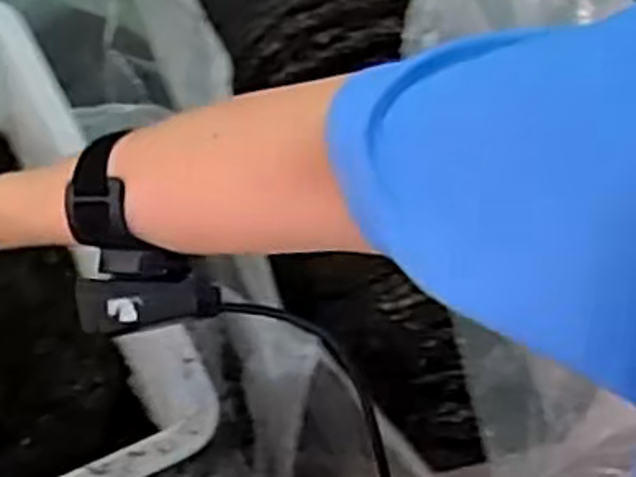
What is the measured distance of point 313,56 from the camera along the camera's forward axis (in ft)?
2.592

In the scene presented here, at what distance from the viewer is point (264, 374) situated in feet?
2.169

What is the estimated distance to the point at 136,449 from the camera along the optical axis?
20.57 inches

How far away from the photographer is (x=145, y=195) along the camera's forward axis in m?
0.455

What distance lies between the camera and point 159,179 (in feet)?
1.458

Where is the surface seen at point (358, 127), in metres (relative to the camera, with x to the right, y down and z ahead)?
(0.014, -0.042, 0.383)

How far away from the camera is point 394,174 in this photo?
36.4 cm

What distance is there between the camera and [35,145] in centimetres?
66.8

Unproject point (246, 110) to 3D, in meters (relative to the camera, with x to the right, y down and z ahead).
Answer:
(-0.032, -0.055, 0.429)

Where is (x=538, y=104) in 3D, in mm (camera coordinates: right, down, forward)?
(69, -43, 328)

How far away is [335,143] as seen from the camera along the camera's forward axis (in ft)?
1.280

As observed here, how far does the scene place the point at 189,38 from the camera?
0.810m
